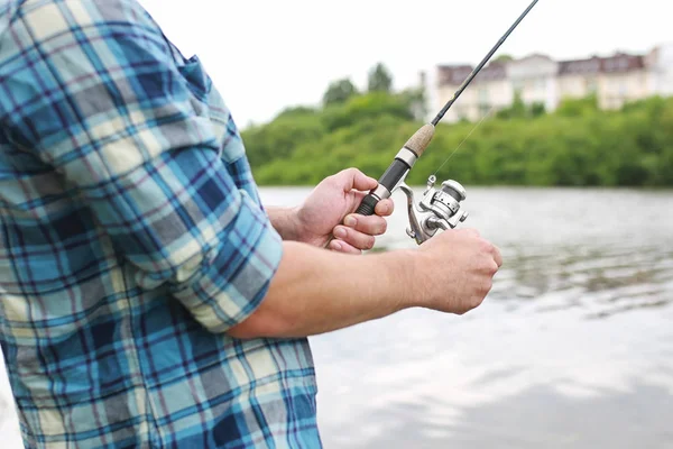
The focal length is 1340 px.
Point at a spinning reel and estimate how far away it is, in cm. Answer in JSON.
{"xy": [434, 209], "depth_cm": 162.4}
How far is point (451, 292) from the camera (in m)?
1.32
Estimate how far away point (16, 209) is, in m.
1.18
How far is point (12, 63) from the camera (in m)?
1.14
